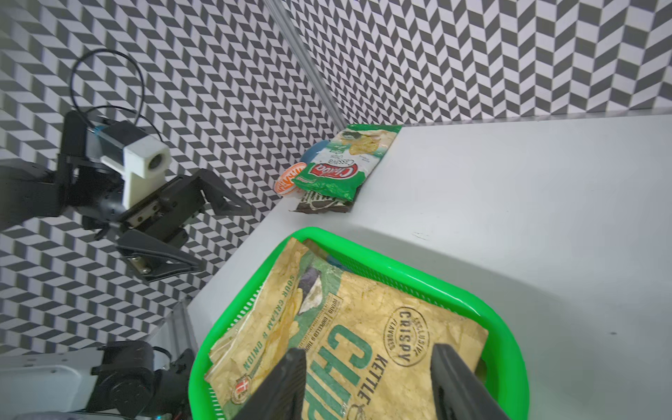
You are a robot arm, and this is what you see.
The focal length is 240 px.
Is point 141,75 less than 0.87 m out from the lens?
yes

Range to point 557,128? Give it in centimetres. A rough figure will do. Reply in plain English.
The range from the camera to point 557,128 is 37 cm.

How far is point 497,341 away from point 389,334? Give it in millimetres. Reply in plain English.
Going straight from point 497,341 to point 389,334 covers 86 mm.

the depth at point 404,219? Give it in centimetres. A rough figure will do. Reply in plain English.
The distance between the lens and point 404,219 is 42 cm.

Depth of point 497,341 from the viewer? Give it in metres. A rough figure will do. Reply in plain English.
The camera sees point 497,341 at a depth of 0.17 m.

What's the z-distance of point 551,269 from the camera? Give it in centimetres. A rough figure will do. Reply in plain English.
From the lens, point 551,269 is about 25 cm away.

